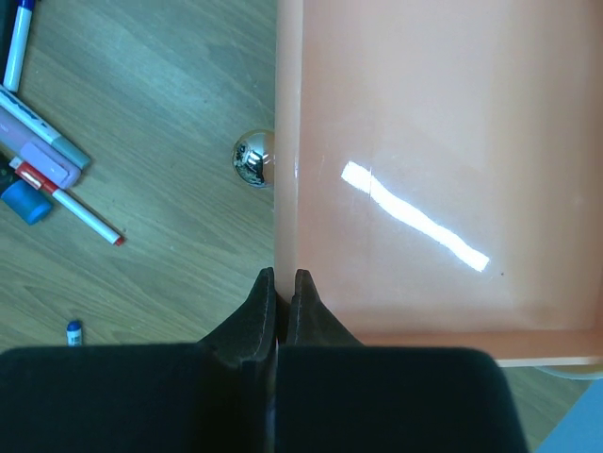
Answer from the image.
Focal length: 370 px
ok so pixel column 208, row 150 and pixel column 298, row 358, which one is further away from the camera in this shot
Reply in plain English.
Of pixel column 208, row 150 and pixel column 298, row 358, the one farther from the camera is pixel column 208, row 150.
is the camera less than 400 mm away from pixel column 135, row 100
Yes.
Is pixel column 92, row 24 nearer to the point the photo was taken from than pixel column 585, row 69?
No.
Estimate the distance that separates pixel column 549, row 440 and pixel column 135, row 100. (in millimeters) Reply in plain English.
As the crow flies, pixel column 549, row 440 to pixel column 135, row 100 is 588 mm.
Which is closer to where the photo was taken from, pixel column 255, row 99 or pixel column 549, row 440? Reply in plain English.
Comparing pixel column 255, row 99 with pixel column 549, row 440, the nearer to the camera is pixel column 255, row 99.
Tell me the distance between pixel column 208, row 150 and pixel column 298, row 358. (in millimeters) Reply in plain English.
The estimated distance from pixel column 298, row 358 to pixel column 208, row 150 is 329 mm.
How far is pixel column 255, row 99 to pixel column 585, row 69 (millimeters)? Reply in plain English.
Straight-line distance, pixel column 255, row 99 to pixel column 585, row 69: 242 mm.
